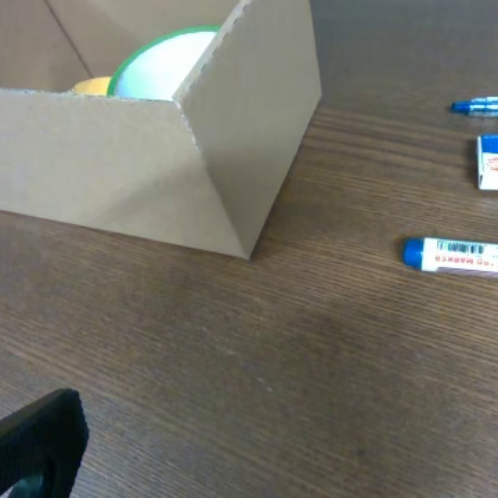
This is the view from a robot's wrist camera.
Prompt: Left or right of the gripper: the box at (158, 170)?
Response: Relative to the gripper, the box at (158, 170) is on the left.

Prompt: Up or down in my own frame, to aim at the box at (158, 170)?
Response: In the gripper's camera frame, the direction toward the box at (158, 170) is up.

